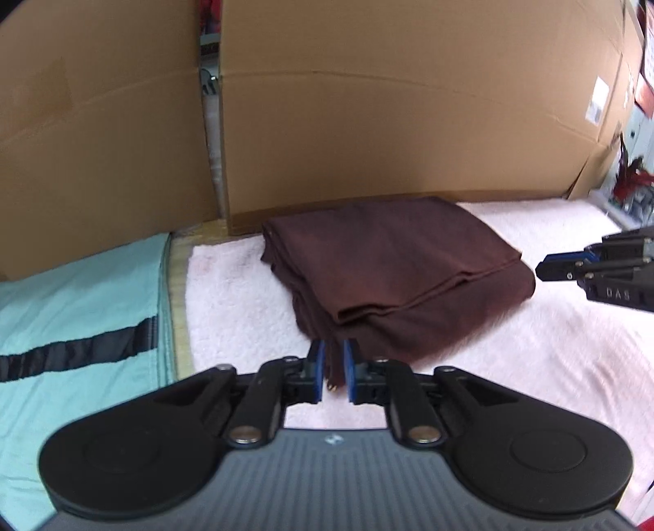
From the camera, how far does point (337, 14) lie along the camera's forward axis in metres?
0.175

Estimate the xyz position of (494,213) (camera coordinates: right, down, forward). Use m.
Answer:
(0.230, -0.092, 0.400)

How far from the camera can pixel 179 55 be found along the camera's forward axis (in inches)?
7.20

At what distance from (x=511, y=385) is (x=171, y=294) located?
0.308 meters

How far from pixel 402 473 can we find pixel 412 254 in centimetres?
20.7

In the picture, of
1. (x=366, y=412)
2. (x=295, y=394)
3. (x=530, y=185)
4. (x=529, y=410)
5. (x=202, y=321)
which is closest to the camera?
(x=529, y=410)

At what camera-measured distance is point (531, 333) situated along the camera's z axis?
24.7cm

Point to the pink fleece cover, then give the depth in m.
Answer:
(552,360), 0.226 m

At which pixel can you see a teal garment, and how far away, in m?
(78, 311), 0.219 m

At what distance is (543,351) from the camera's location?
232 millimetres

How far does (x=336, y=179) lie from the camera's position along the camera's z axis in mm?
304

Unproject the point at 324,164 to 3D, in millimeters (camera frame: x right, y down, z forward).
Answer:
(-12, -109, 285)

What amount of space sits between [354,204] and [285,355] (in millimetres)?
166

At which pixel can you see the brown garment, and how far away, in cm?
(393,270), 22.7 cm

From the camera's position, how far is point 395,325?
0.653ft

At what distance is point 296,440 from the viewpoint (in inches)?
2.38

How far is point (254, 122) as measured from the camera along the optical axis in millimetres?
226

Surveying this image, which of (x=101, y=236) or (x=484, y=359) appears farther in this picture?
(x=101, y=236)

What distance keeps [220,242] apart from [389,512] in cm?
30.2

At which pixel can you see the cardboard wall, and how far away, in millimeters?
(388, 114), 265 millimeters

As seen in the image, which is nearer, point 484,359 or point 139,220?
point 484,359
